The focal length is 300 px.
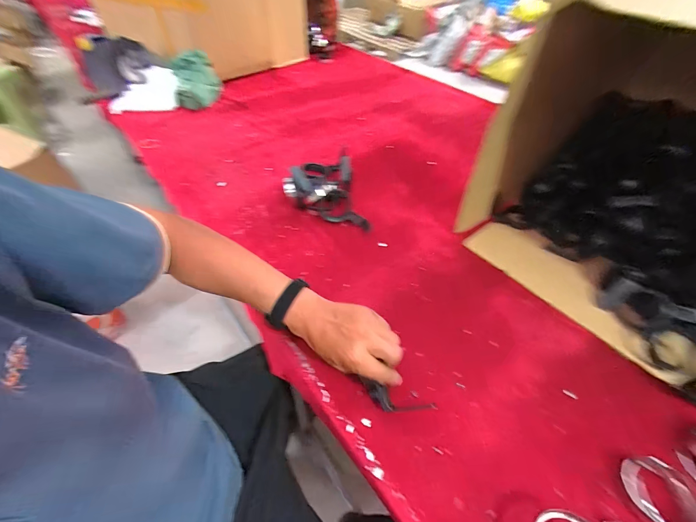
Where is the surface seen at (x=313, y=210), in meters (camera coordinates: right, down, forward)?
(-0.084, -0.120, 0.714)

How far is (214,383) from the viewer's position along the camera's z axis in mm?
559

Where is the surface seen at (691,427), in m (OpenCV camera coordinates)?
(0.482, 0.233, 0.420)

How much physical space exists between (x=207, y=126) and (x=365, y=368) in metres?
1.065

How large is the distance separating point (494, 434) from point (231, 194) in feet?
2.421

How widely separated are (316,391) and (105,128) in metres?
2.693

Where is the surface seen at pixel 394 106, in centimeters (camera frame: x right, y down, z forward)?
(22.4, -75.4, 145.5)

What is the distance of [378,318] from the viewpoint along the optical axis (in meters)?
0.403

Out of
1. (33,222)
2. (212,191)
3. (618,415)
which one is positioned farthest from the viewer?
(212,191)

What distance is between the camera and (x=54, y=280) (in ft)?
0.814

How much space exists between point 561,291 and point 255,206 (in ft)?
2.294

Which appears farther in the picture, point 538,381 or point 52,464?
point 538,381

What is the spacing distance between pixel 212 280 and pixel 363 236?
335 millimetres

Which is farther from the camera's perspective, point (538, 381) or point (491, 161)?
point (491, 161)

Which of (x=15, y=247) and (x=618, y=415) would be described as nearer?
(x=15, y=247)

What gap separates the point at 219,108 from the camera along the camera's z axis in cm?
115.7

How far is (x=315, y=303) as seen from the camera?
41.6cm

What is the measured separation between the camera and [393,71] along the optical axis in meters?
2.073

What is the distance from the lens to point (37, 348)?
22.0 centimetres

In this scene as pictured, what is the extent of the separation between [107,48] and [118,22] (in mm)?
107

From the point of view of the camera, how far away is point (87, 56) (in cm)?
123.5

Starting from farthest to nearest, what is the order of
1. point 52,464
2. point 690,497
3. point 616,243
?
point 616,243
point 690,497
point 52,464

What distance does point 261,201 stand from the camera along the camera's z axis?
0.747 metres
